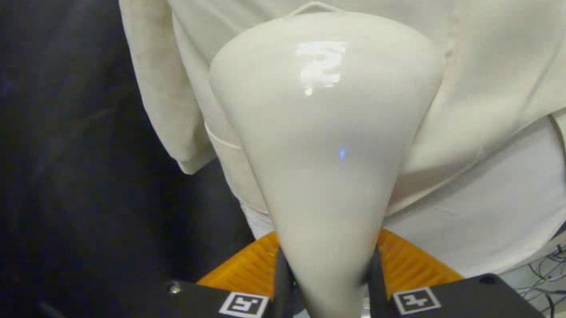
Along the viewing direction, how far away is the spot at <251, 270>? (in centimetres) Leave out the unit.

10.5

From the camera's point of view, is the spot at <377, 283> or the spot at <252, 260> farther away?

spot at <252, 260>

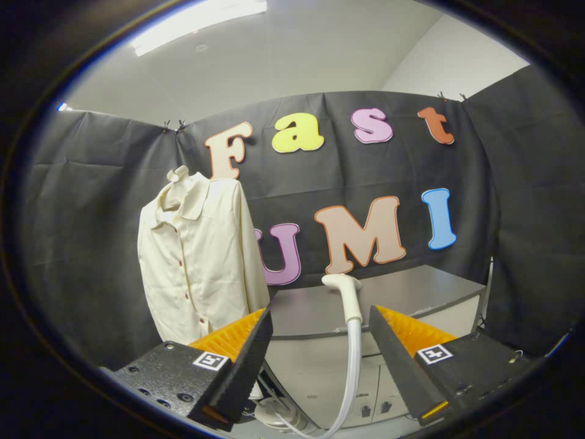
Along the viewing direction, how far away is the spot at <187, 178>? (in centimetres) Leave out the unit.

52.0

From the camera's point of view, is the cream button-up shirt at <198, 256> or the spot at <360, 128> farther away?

spot at <360, 128>

